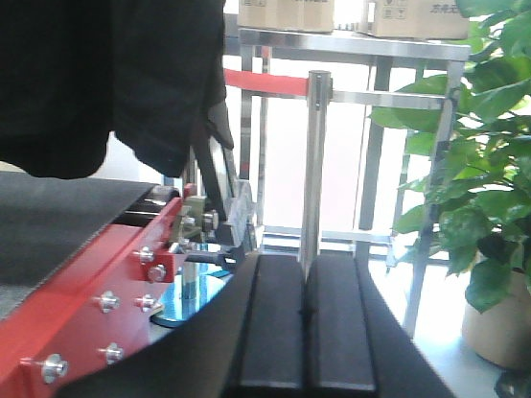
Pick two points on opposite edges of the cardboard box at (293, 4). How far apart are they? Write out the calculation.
Actual size ≈ 24.4 cm
Edge pixels: (240, 4), (334, 4)
Apparent size = 334 - 240 = 94 px
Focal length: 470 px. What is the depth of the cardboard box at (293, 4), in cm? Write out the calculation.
Distance = focal length · actual size / apparent size = 470 · 24.4 / 94 = 122.0 cm
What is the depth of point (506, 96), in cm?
107.6
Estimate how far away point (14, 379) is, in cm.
27.7
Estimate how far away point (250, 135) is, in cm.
131.6
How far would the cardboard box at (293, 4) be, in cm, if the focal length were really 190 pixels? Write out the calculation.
Distance = focal length · actual size / apparent size = 190 · 24.4 / 94 = 49.3 cm
